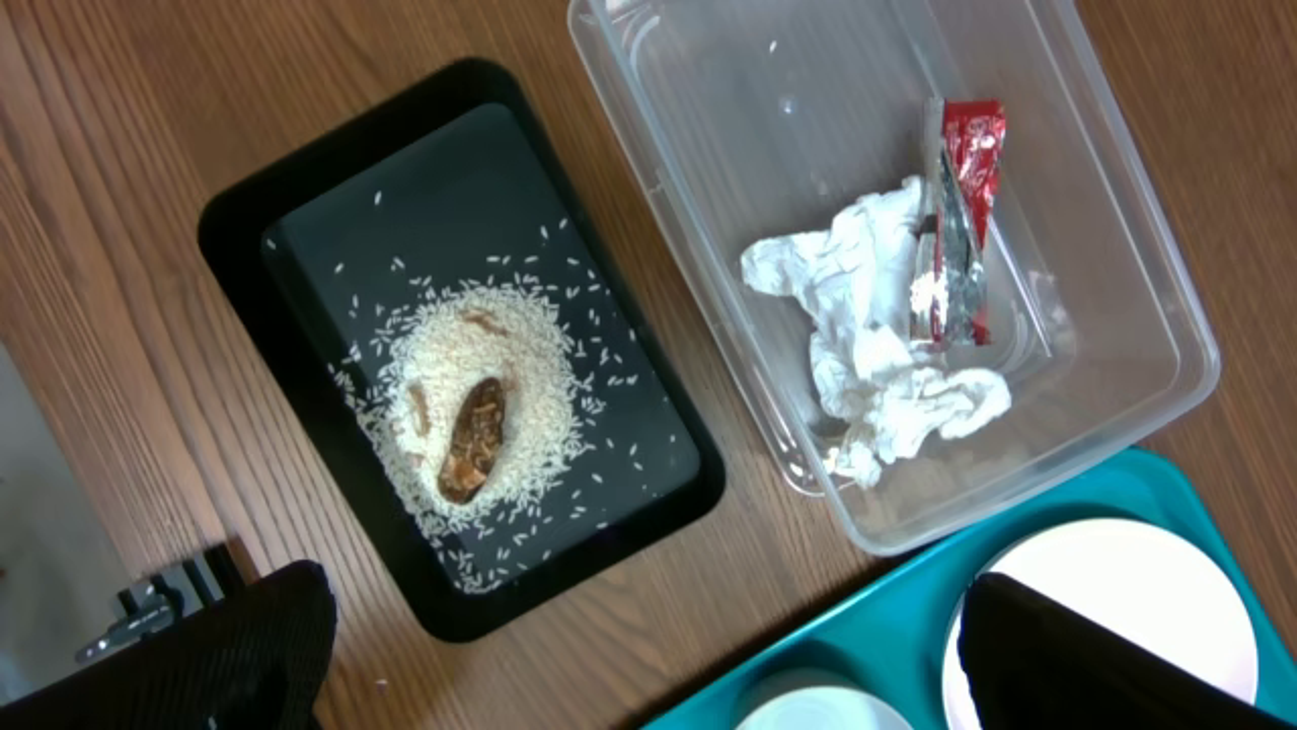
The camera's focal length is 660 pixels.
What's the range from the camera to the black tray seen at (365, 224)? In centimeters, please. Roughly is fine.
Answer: Roughly 37 cm.
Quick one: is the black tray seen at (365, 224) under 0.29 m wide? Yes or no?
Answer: Yes.
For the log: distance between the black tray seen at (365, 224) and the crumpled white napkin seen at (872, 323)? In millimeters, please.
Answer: Roughly 285 mm.
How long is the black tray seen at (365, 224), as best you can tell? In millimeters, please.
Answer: Roughly 284 mm.
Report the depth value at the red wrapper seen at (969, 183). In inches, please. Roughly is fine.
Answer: Roughly 13 in.
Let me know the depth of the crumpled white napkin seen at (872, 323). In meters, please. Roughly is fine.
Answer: Roughly 0.34 m.
